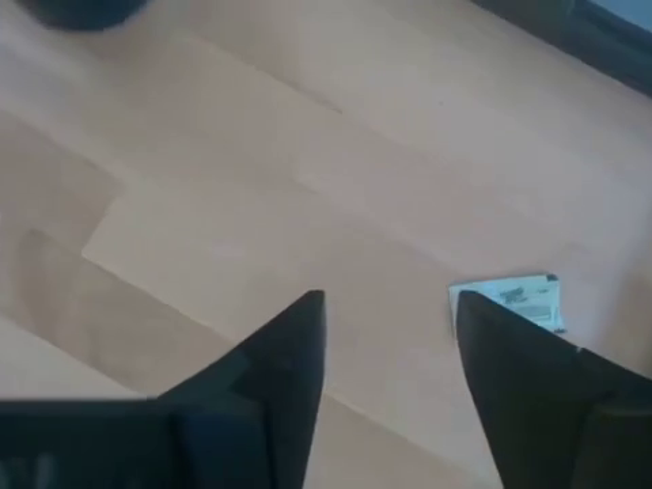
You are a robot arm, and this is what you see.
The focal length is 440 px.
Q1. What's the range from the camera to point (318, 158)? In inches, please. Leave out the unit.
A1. 10.0

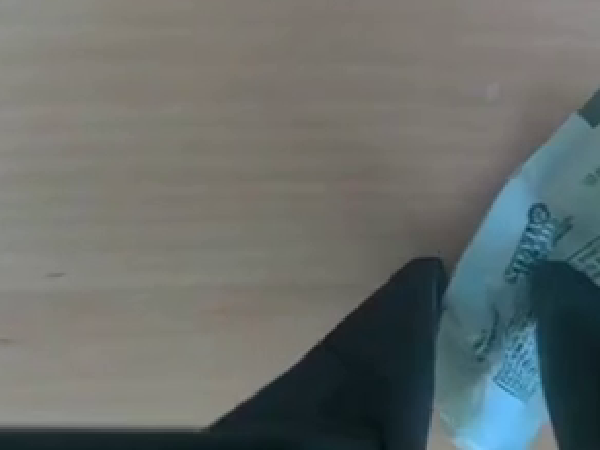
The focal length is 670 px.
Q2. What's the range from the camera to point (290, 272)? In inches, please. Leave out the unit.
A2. 3.9

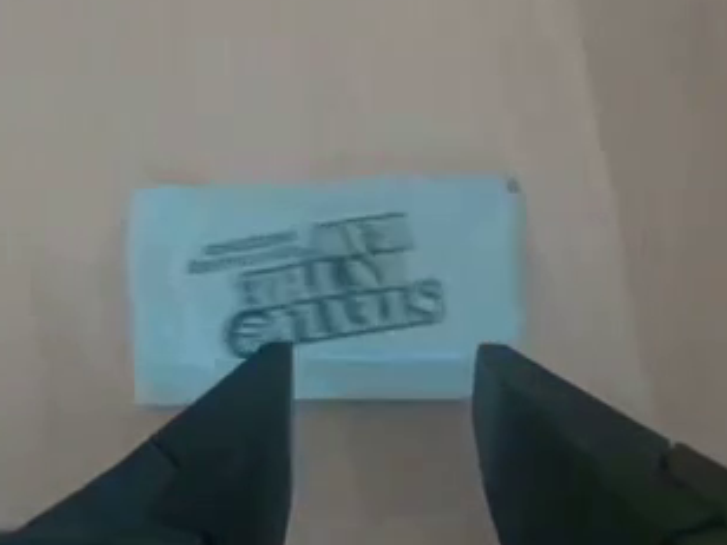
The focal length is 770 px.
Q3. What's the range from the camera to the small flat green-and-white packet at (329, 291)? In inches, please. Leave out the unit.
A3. 4.7

